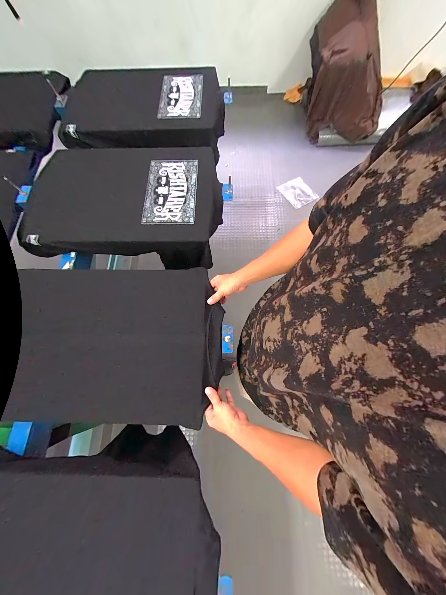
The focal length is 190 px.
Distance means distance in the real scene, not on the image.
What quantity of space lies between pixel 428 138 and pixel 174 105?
913 mm

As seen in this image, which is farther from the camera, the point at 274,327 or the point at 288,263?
the point at 288,263

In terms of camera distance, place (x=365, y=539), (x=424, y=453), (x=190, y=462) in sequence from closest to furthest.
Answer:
(x=424, y=453), (x=365, y=539), (x=190, y=462)

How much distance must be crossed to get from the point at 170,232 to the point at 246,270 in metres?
0.29

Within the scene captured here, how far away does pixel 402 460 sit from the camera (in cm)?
12.5

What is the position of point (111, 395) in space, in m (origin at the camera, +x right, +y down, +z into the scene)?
(-0.272, 0.240, 0.464)

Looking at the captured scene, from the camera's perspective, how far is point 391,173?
0.17 meters

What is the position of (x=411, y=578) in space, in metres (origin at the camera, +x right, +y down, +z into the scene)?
(0.125, 0.186, 0.125)

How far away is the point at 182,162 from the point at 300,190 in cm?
133.2

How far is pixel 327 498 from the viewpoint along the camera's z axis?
0.726 feet

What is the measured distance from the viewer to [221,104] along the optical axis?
2.497 ft

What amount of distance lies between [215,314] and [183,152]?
608mm

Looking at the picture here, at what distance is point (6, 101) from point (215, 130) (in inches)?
28.43

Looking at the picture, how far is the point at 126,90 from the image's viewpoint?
0.86 m

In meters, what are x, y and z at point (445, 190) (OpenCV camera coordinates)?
(0.161, -0.077, 0.137)

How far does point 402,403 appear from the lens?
0.13 metres

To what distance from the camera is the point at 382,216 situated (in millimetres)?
172

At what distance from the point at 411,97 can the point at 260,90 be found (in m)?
1.35

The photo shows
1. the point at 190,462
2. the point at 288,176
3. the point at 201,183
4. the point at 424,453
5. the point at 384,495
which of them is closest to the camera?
the point at 424,453

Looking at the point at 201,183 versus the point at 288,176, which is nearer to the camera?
the point at 201,183

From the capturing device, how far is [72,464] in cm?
44.6

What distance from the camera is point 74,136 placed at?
0.71 metres

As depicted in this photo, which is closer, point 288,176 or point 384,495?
point 384,495
